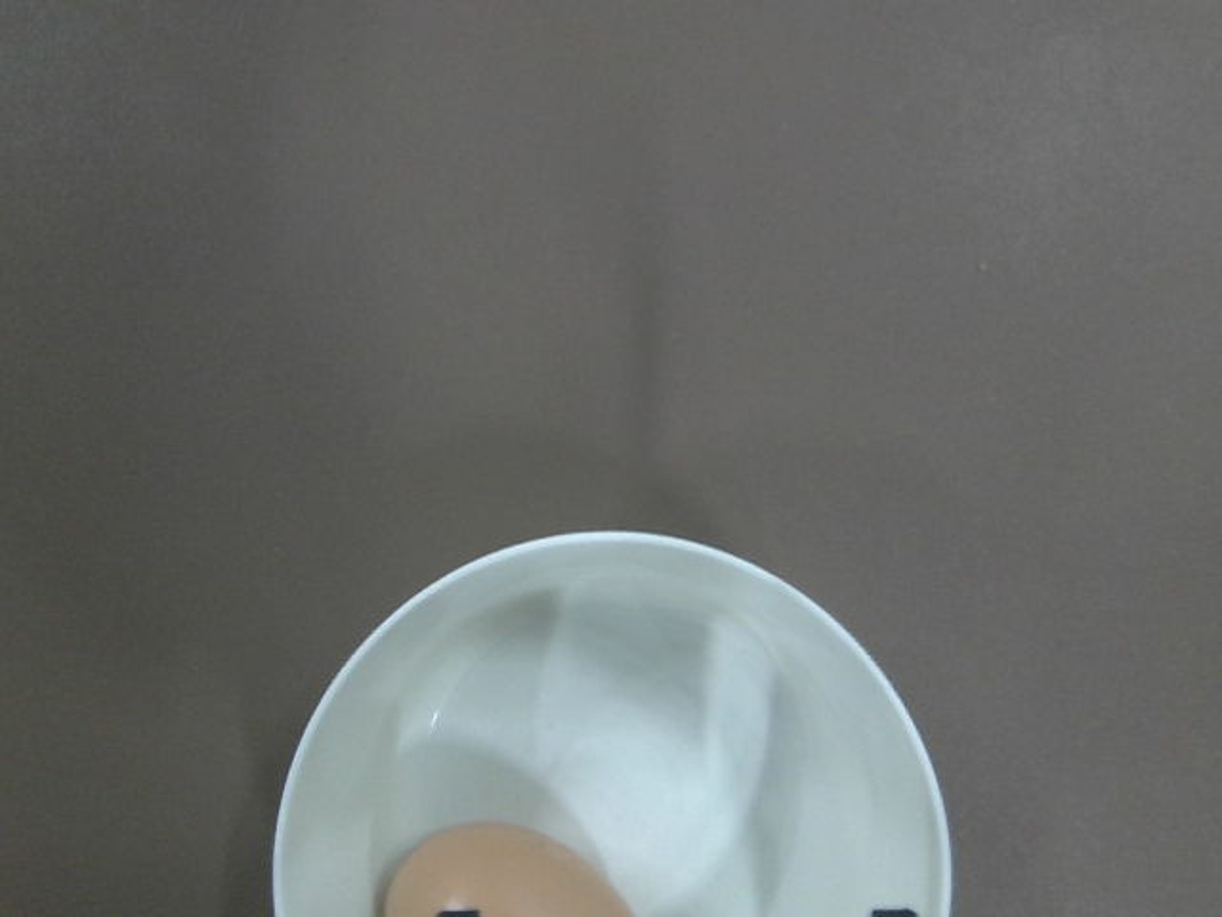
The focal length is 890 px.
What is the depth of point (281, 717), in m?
0.202
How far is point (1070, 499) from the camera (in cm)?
20.9
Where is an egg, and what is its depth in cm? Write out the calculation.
Location: (506, 875)
Edges: (396, 870), (596, 870)
Span in pixels = 596 - 396 = 200 px
Real span ≈ 4.3 cm
Depth = focal length × real span / span in pixels = 890 × 4.3 / 200 = 19.1 cm
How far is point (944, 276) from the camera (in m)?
0.211
